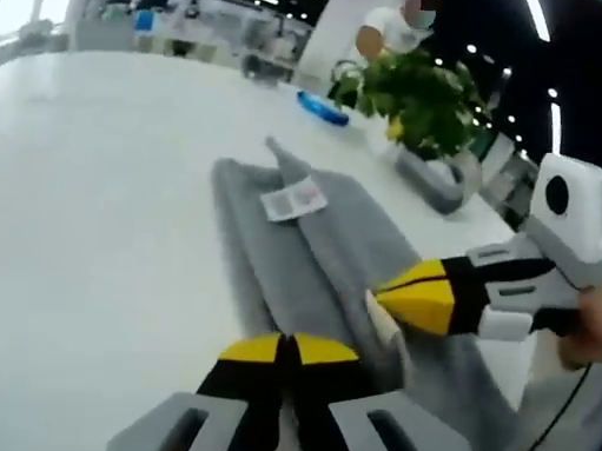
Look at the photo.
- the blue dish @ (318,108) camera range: 64.1 cm
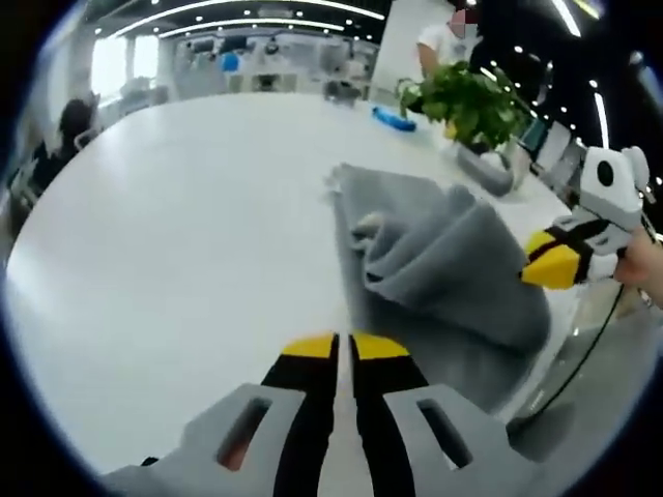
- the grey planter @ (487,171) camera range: 43.6 cm
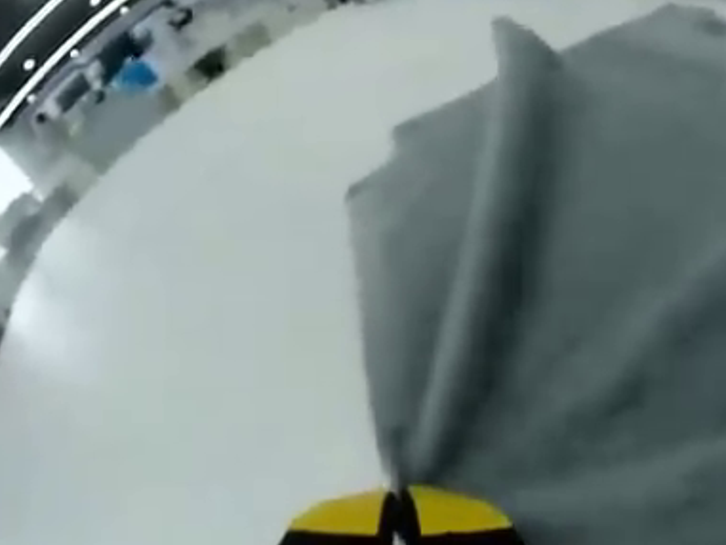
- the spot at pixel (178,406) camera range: 19.5 cm
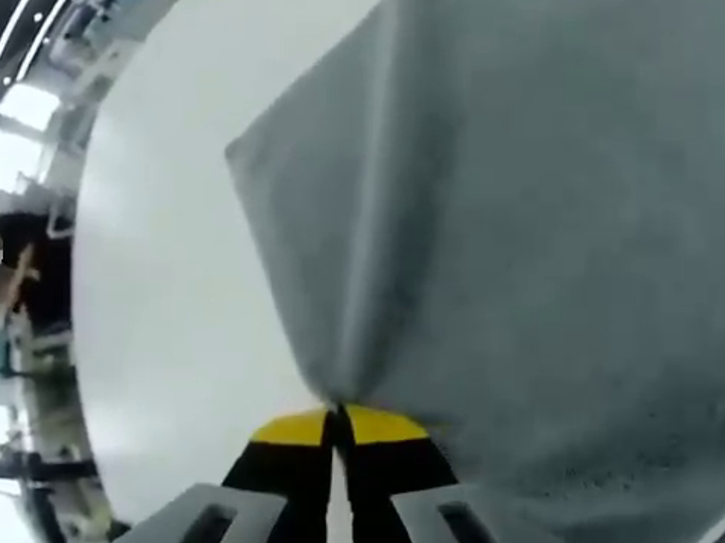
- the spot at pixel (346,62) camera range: 18.1 cm
